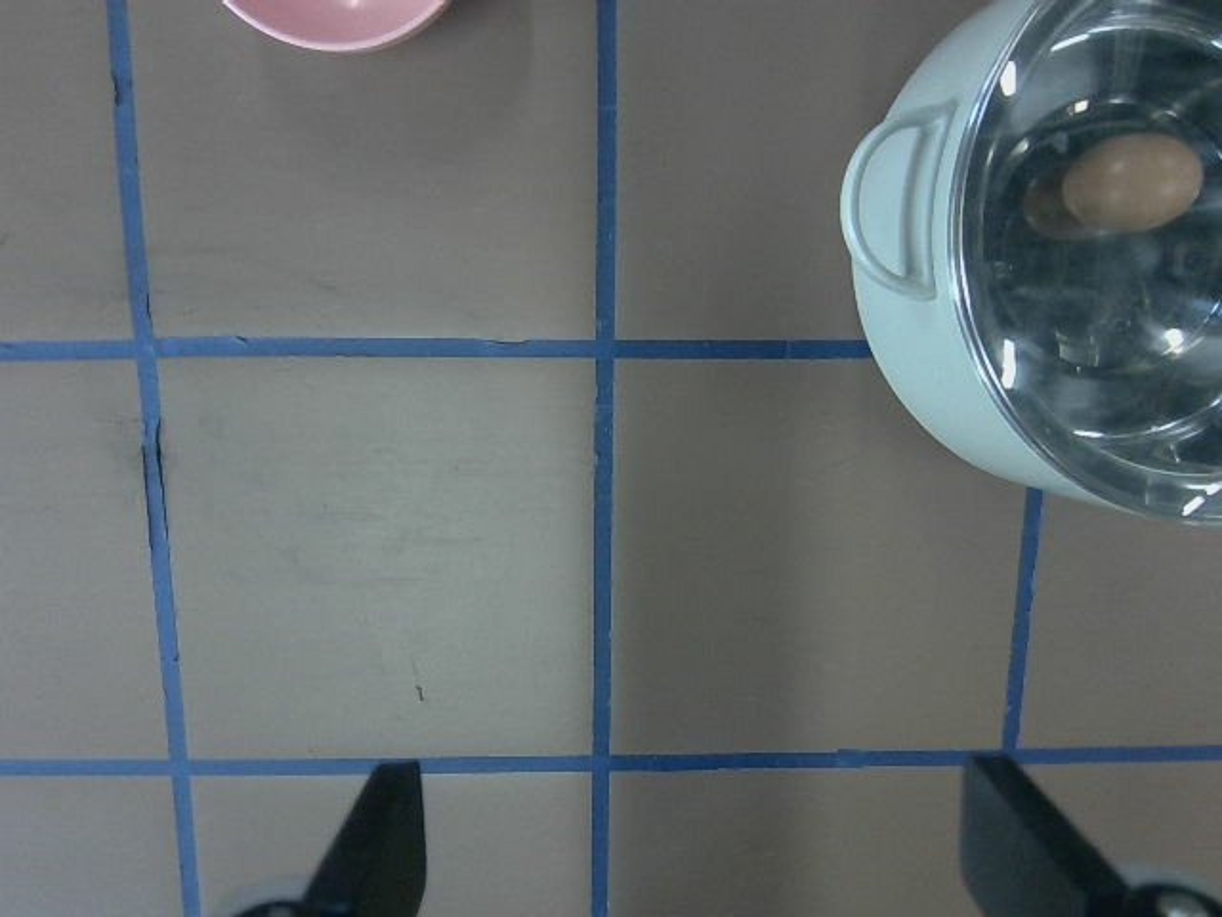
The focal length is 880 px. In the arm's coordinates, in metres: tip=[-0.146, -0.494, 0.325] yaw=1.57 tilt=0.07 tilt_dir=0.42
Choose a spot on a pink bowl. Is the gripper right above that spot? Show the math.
Pink bowl: at (350, 29)
Spot straight below the gripper: (623, 470)
Gap right in the image ≈ -0.126 m
Gap up in the image ≈ 0.215 m
Image right, in the arm's axes = (cos(yaw), sin(yaw)) = (cos(1.57), sin(1.57)) = (0.001, 1.000)
Image up, in the arm's axes = (-sin(yaw), cos(yaw)) = (-1.000, 0.001)
Move = gap right × image right + gap up × image up = -0.126 × (0.001, 1.000) + 0.215 × (-1.000, 0.001) = (-0.215, -0.126) m
Target = tip + move = (-0.146, -0.494) + (-0.215, -0.126) = (-0.361, -0.620) m
Distance to move = √((-0.215)² + (-0.126)²) = 0.249 m
Lined up (within 0.02 m)? 0.249 ≥ 0.02, so no
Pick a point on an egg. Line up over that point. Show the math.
Egg: at (1131, 182)
Spot straight below the gripper: (623, 470)
Gap right in the image ≈ 0.220 m
Gap up in the image ≈ 0.138 m
Image right, in the arm's axes = (cos(yaw), sin(yaw)) = (cos(1.57), sin(1.57)) = (0.001, 1.000)
Image up, in the arm's axes = (-sin(yaw), cos(yaw)) = (-1.000, 0.001)
Move = gap right × image right + gap up × image up = 0.220 × (0.001, 1.000) + 0.138 × (-1.000, 0.001) = (-0.138, 0.220) m
Target = tip + move = (-0.146, -0.494) + (-0.138, 0.220) = (-0.284, -0.274) m
Distance to move = √((-0.138)² + 0.220²) = 0.260 m
Lined up already (within 0.02 m)? 0.260 ≥ 0.02, so no
